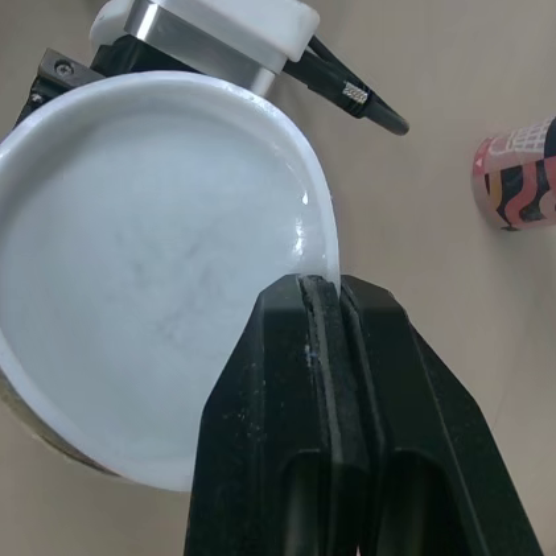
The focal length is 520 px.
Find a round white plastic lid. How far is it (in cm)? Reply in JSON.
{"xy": [135, 215], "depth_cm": 10.4}
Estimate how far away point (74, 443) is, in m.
0.08
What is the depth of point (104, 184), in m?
0.10
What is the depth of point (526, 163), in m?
0.29
